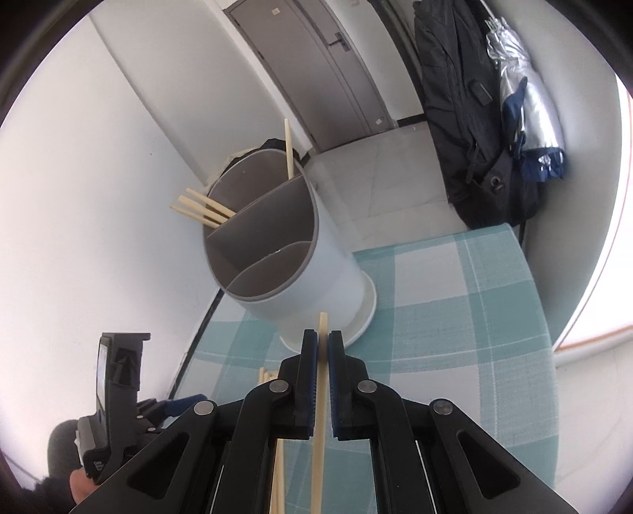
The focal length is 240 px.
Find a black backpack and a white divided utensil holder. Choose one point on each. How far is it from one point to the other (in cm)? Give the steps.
Black backpack: pixel (486, 188), depth ≈ 26.7 cm
White divided utensil holder: pixel (280, 256), depth ≈ 18.1 cm
Gap across the image ≈ 27.9 cm
Depth gap = 26.7 - 18.1 = 8.6 cm
Straight-line distance = √(gap across the image² + depth gap²) = √(27.9² + 8.6²) = 29.2 cm
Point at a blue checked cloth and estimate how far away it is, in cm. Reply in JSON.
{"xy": [458, 329], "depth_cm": 18.3}
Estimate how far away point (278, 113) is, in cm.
193.3
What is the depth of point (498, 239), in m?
0.215
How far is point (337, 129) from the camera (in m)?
2.111
